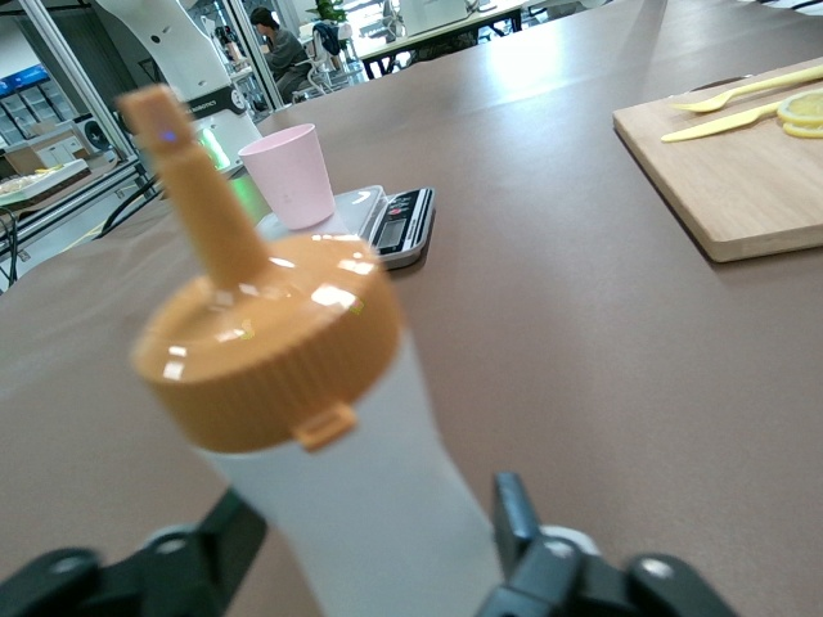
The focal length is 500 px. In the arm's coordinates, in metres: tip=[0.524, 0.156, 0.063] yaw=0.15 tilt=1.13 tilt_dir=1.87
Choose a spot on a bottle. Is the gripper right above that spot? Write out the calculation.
Bottle: pixel (334, 438)
Where the gripper would land: (381, 491)
Error right in the picture ≈ 0.008 m (as if seen from straight overhead; perspective puts the point's pixel left of the landing spot)
Error up in the picture ≈ -0.023 m (as if seen from straight overhead; perspective puts the point's pixel above the landing spot)
Picture right, in the arm's axes = (cos(yaw), sin(yaw)) = (cos(0.15), sin(0.15)) = (0.989, 0.149)
Picture up, in the arm's axes = (-sin(yaw), cos(yaw)) = (-0.149, 0.989)
Move = error right × picture right + error up × picture up = 0.008 × (0.989, 0.149) + (-0.023) × (-0.149, 0.989) = (0.011, -0.022) m
Target = tip + move = (0.524, 0.156) + (0.011, -0.022) = (0.535, 0.134) m
Length of the move = √(0.011² + (-0.022)²) = 0.025 m
Lined up (within 0.02 m)? 0.025 ≥ 0.02, so no
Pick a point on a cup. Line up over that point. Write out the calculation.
Cup: pixel (289, 174)
Where the gripper would land: (381, 491)
Error right in the picture ≈ -0.092 m
Error up in the picture ≈ 0.341 m
Picture right, in the arm's axes = (cos(yaw), sin(yaw)) = (cos(0.15), sin(0.15)) = (0.989, 0.149)
Picture up, in the arm's axes = (-sin(yaw), cos(yaw)) = (-0.149, 0.989)
Move = error right × picture right + error up × picture up = -0.092 × (0.989, 0.149) + 0.341 × (-0.149, 0.989) = (-0.142, 0.324) m
Target = tip + move = (0.524, 0.156) + (-0.142, 0.324) = (0.382, 0.480) m
Length of the move = √((-0.142)² + 0.324²) = 0.354 m
Already lined up (within 0.02 m)? 0.354 ≥ 0.02, so no
